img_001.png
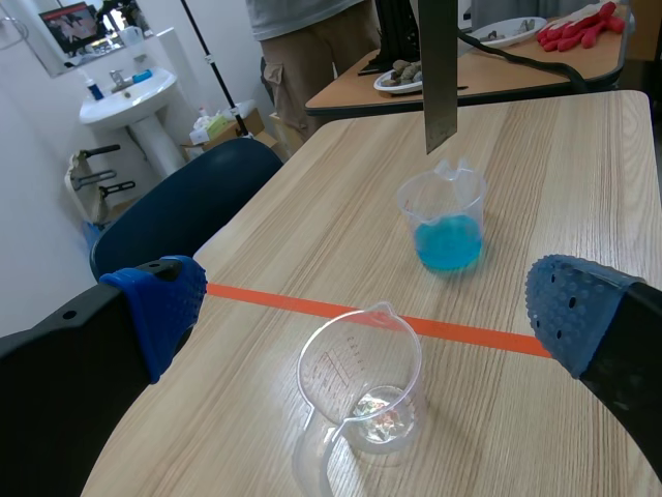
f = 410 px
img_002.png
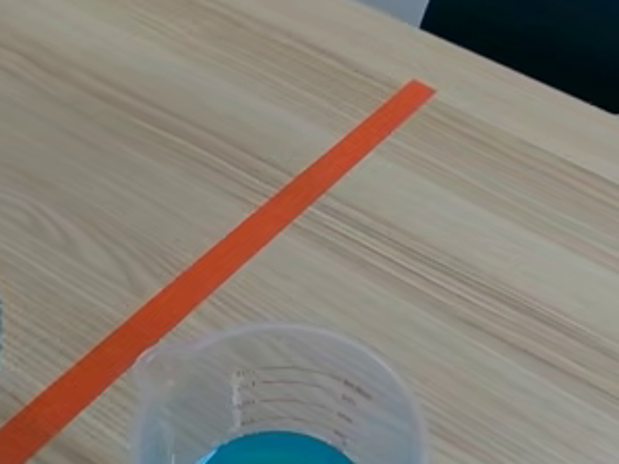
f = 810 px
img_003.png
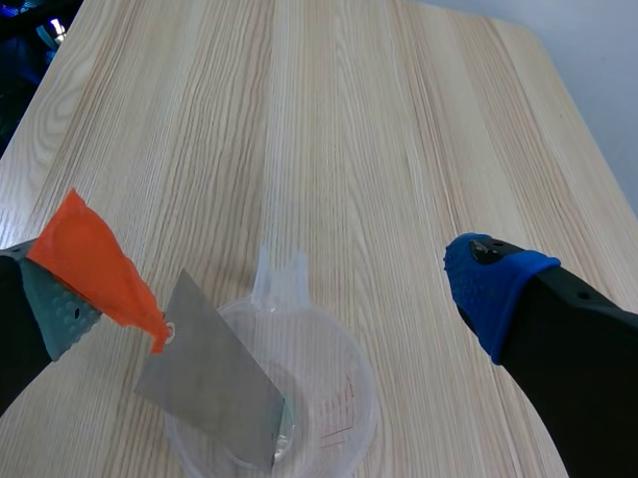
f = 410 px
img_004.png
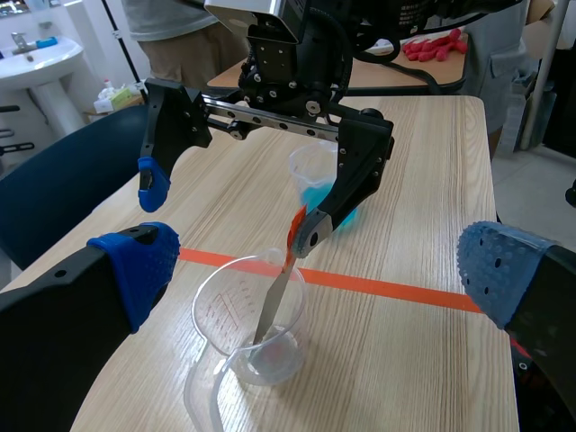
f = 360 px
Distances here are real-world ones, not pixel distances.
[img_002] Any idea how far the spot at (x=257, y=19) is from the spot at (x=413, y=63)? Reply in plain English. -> The straight-line distance between the spot at (x=257, y=19) and the spot at (x=413, y=63) is 0.12 m.
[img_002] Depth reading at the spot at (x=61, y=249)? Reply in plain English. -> By my estimate, the spot at (x=61, y=249) is 0.43 m from the camera.
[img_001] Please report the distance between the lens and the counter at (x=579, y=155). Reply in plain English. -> Measured from the camera, the counter at (x=579, y=155) is 0.55 m away.
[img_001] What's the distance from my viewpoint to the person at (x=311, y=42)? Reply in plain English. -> The camera is separated from the person at (x=311, y=42) by 1.27 m.
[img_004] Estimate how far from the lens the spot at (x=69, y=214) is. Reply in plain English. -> Along the camera's viewing axis, the spot at (x=69, y=214) is 0.63 m out.
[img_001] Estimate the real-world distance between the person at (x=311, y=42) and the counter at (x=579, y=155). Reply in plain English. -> The distance separating the person at (x=311, y=42) and the counter at (x=579, y=155) is roughly 0.98 m.
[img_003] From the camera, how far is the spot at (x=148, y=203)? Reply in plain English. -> The spot at (x=148, y=203) has a depth from the camera of 0.32 m.
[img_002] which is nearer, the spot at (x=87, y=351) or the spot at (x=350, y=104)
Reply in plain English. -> Looking at the spot at (x=87, y=351) and the spot at (x=350, y=104), the camera sits closer to the spot at (x=87, y=351).
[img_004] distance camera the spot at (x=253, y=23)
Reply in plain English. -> The distance from the camera to the spot at (x=253, y=23) is 0.21 m.
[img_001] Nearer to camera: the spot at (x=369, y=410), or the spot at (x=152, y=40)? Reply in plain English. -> Of the two, the spot at (x=369, y=410) and the spot at (x=152, y=40), the one nearest the camera is the spot at (x=369, y=410).
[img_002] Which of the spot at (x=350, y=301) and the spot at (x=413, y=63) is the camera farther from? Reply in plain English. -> Looking at the spot at (x=350, y=301) and the spot at (x=413, y=63), the one further back is the spot at (x=413, y=63).
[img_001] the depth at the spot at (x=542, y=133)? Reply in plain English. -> The estimated depth of the spot at (x=542, y=133) from the camera is 0.62 m.
